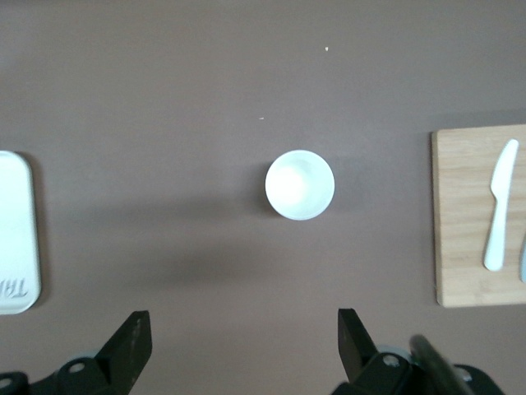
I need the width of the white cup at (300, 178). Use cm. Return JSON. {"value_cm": 7.8}
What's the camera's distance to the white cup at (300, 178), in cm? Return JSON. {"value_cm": 39.9}
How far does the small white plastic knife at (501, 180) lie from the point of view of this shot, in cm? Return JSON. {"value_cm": 41.3}
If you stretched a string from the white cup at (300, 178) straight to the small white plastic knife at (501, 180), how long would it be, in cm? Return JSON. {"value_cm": 26.7}
